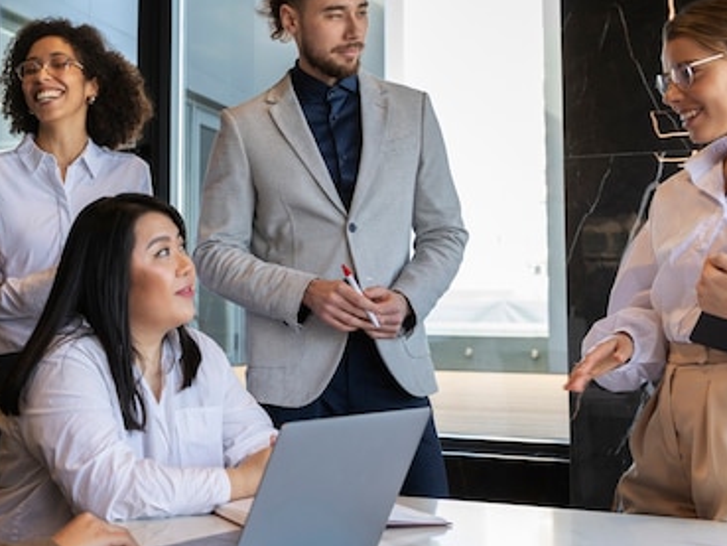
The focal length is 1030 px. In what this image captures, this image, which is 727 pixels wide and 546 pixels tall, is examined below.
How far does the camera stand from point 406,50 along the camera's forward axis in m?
3.81

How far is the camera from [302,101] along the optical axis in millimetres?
2304

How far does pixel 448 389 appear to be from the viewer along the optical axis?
3.72 meters

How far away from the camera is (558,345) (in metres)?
3.55

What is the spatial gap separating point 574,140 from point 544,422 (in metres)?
0.98

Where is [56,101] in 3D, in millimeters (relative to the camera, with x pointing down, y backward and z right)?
(-407, -2409, -729)

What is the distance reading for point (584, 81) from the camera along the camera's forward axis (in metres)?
3.22

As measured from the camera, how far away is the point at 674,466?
170 cm

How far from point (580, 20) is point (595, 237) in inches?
26.4

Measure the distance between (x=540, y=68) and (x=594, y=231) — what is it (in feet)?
2.30

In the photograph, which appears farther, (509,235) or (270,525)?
(509,235)

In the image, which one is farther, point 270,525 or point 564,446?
point 564,446

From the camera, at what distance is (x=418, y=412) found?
3.84 ft

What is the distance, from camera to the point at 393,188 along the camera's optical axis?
2.23 metres

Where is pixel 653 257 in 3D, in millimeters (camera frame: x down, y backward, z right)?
(-29, -1919, 523)

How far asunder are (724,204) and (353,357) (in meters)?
0.78

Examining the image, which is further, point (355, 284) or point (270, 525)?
point (355, 284)

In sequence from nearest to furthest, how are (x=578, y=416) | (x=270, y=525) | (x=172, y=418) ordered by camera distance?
(x=270, y=525) → (x=172, y=418) → (x=578, y=416)

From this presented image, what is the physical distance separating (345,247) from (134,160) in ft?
2.07

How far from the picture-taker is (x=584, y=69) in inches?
127

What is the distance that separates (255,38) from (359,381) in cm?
229

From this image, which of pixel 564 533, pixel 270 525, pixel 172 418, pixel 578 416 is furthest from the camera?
pixel 578 416

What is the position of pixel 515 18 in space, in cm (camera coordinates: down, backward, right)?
(-88, -364, 53)
